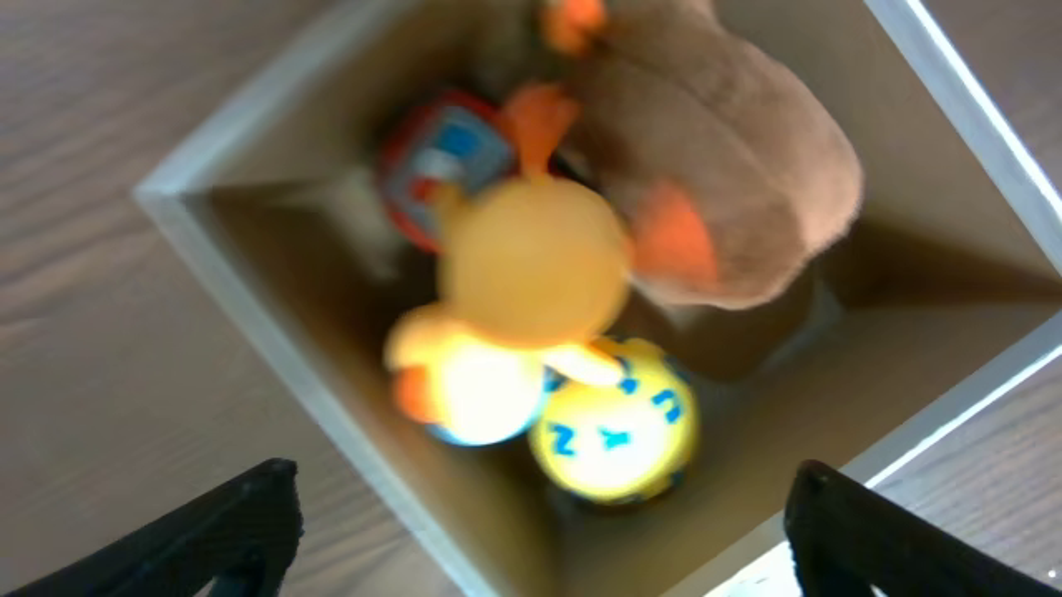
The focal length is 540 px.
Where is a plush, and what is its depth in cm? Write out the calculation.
Position in the image: (709, 141)
Edges: (599, 185), (795, 77)
Size in pixels = sqrt((795 - 599)**2 + (185 - 77)**2) = 224 px
Physical size ~ 6.5 cm
Depth = focal length * physical size / size in pixels = 540 * 6.5 / 224 = 15.7 cm
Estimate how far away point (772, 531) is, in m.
0.155
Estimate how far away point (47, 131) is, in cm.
24.3
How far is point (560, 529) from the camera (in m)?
0.247
